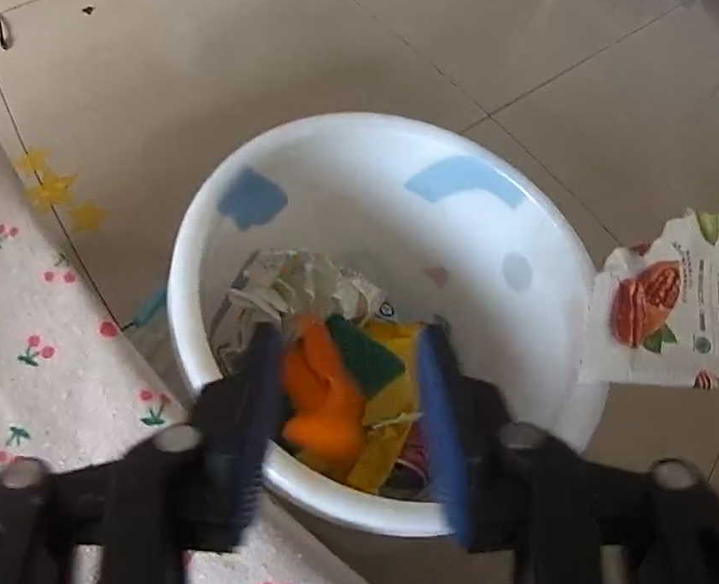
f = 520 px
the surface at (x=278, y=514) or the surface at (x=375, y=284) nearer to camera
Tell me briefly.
the surface at (x=278, y=514)
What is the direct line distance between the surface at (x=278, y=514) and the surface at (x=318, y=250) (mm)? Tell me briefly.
Roughly 183 millimeters in a straight line.
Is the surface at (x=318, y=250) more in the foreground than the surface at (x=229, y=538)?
No.
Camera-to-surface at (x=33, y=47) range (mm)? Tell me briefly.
It's about 580 millimeters away.
